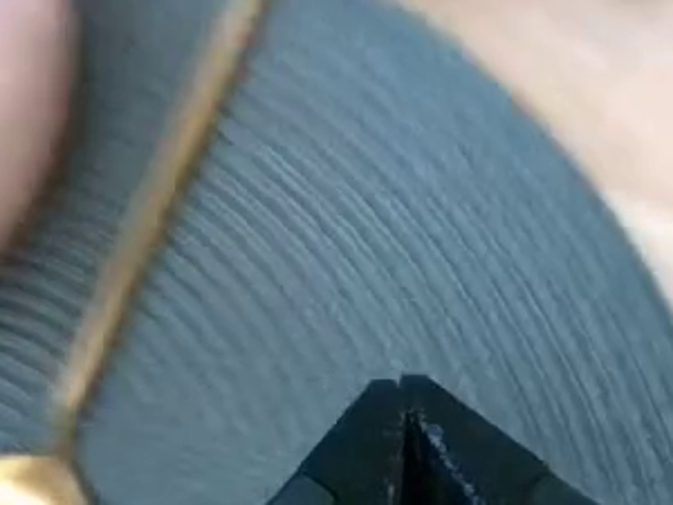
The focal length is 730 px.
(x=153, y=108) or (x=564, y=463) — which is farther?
(x=153, y=108)

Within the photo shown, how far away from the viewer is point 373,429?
0.085 metres

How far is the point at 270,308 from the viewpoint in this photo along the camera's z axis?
15.4cm

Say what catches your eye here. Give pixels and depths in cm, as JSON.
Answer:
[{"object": "thin gold metal spoon", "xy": [131, 250], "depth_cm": 16.5}]

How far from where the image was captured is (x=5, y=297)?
17.1 centimetres

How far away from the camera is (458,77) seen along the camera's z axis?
15.4cm

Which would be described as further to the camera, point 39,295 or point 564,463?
point 39,295

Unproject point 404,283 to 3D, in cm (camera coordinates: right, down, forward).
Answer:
(1.4, 0.6, 14.8)

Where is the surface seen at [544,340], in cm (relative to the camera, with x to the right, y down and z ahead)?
(4.0, 1.7, 14.0)

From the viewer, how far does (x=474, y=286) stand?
0.474 feet

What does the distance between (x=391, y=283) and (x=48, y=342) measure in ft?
0.265

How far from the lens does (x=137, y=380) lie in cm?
15.8

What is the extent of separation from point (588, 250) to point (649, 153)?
0.024 meters

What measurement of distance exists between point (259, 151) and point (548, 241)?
0.212ft

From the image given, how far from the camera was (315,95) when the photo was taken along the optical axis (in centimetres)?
16.1

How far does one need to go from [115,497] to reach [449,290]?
0.085 metres

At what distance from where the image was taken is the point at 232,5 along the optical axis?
0.170 metres
